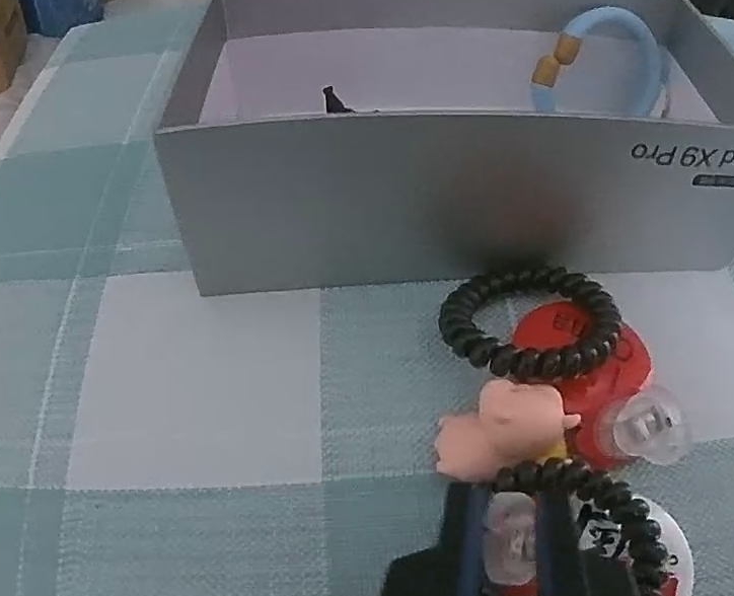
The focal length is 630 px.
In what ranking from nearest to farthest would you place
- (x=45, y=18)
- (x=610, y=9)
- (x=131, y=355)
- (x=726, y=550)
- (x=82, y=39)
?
(x=726, y=550) < (x=131, y=355) < (x=610, y=9) < (x=82, y=39) < (x=45, y=18)

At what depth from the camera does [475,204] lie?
0.559ft

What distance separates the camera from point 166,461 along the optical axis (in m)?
0.16

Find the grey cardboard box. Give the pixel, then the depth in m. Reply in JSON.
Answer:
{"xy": [461, 211], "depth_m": 0.173}

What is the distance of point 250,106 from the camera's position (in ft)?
0.80

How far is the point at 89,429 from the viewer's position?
6.54 inches

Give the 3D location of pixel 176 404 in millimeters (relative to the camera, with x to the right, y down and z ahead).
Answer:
(-55, 29, 171)

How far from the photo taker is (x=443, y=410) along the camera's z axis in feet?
0.55

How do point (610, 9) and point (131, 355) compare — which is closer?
point (131, 355)

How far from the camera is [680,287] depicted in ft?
0.63

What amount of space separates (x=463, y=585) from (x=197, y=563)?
8.5 centimetres

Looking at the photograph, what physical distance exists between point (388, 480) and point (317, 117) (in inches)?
3.62

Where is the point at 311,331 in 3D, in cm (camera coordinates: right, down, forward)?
(-1.6, 1.0, 18.5)

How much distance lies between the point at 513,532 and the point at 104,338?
136 millimetres

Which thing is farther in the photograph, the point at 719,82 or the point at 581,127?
the point at 719,82

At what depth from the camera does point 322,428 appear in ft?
0.54

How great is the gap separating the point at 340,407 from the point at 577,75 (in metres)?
0.17

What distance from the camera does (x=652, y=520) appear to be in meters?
0.12

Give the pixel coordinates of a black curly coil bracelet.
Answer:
(608,532)
